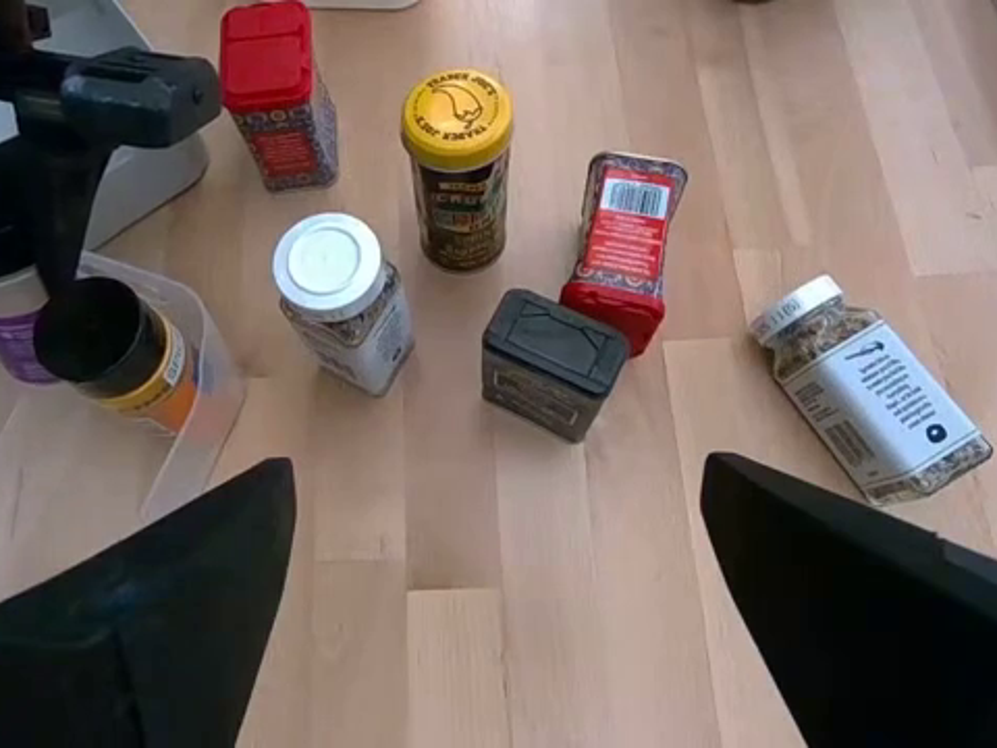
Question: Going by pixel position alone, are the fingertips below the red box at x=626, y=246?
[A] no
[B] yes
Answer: [B] yes

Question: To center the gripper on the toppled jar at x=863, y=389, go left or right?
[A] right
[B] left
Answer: [A] right

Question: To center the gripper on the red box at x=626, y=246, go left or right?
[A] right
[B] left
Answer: [A] right

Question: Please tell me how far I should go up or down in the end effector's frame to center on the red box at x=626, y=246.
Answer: up 0.001 metres

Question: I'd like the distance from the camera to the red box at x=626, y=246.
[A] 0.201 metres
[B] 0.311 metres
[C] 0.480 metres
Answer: [B] 0.311 metres

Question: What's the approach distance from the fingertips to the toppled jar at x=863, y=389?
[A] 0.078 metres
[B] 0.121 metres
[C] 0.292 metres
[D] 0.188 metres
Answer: [D] 0.188 metres

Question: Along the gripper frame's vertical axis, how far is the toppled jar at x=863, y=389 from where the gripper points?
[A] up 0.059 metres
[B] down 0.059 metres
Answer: [B] down 0.059 metres

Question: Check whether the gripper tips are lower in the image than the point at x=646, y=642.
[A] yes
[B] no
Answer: [B] no

